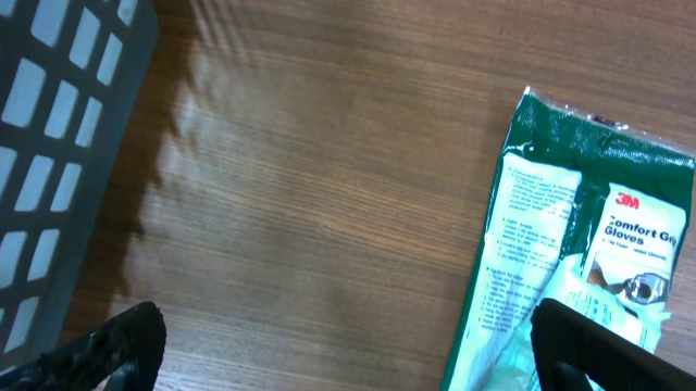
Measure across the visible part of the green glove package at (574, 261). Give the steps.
Actual size ≈ 12.9 cm
Opposite edges: (480, 238), (669, 285)
Size in the image = √((669 − 480)² + (285 − 238)²) = 195 px
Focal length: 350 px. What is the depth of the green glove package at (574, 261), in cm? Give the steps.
Depth = focal length × actual size ÷ size in the image = 350 × 12.9 ÷ 195 = 23.2 cm
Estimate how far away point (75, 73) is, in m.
0.169
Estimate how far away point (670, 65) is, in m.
0.255
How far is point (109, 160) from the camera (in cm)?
22.9
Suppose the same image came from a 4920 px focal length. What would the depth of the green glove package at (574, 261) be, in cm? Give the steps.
Depth = focal length × actual size ÷ size in the image = 4920 × 12.9 ÷ 195 = 325.5 cm
